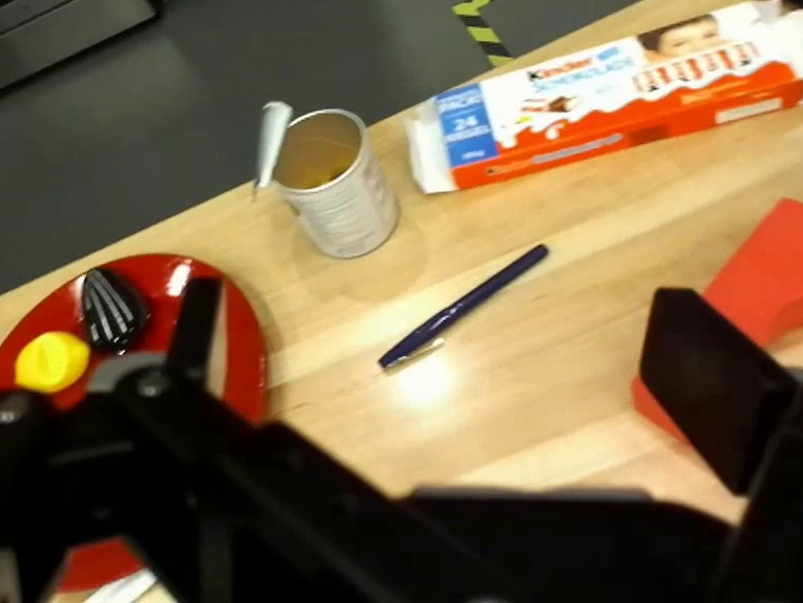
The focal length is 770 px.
Q1. depth of the black utensil
(Unit: mm)
A1. 620

Q2. The tin can — how wide is it in reality? (Unit: mm)
A2. 101

Q3. Estimate the camera's range to the dark pen. (Unit: mm)
A3. 539

Q4. depth of the carton
(Unit: mm)
A4. 565

Q5. Quick one: depth of the red arch block? (Unit: mm)
A5. 437

